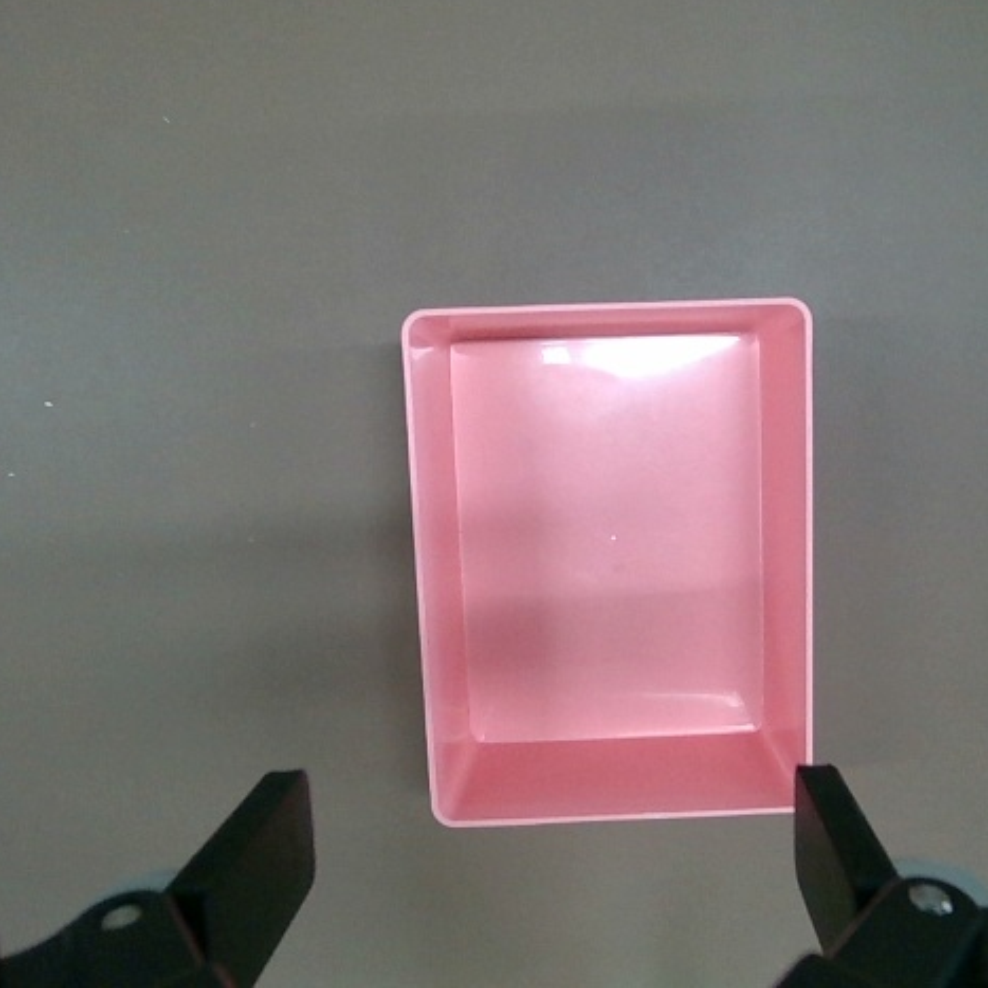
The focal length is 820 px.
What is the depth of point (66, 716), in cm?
60.1
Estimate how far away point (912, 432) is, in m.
0.585
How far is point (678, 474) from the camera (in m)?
0.587
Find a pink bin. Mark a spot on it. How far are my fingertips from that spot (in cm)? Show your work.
Where the fingertips would meet: pixel (553, 781), depth ≈ 16.4 cm
Pink bin: pixel (610, 453), depth ≈ 58.5 cm
Forward = object depth - fingertip depth = 58.5 - 16.4 = 42.1 cm
Right of the fingertips ≈ 1.3 cm
Down from the fingertips ≈ -8.1 cm
Straight-line distance = sqrt(forward^2 + right^2 + down^2) = sqrt(42.1^2 + 1.3^2 + (-8.1)^2) = 42.9 cm
